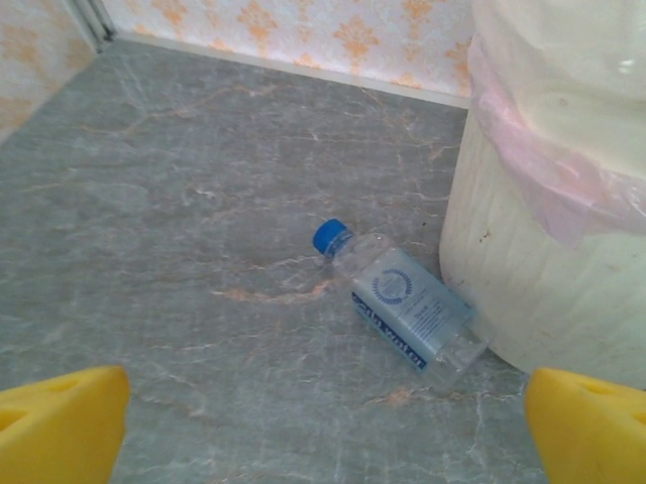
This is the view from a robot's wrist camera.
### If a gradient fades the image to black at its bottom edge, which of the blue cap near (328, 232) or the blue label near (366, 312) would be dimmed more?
the blue label

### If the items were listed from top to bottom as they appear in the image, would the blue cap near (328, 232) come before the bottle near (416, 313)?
yes

